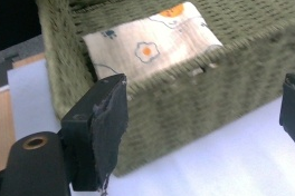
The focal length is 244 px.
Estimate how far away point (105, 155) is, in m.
0.076
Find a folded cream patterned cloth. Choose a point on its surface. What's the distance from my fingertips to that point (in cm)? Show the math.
Where the fingertips would meet: at (202, 89), depth ~ 11.2 cm
Folded cream patterned cloth: at (154, 43), depth ~ 28.6 cm
Ahead = object depth - fingertip depth = 28.6 - 11.2 = 17.4 cm
Right of the fingertips ~ -4.3 cm
Down from the fingertips ~ -4.4 cm
Distance = sqrt(ahead**2 + right**2 + down**2) = sqrt(17.4**2 + (-4.3)**2 + (-4.4)**2) = 18.5 cm
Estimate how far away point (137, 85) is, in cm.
13.6
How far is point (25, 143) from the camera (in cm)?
6.4
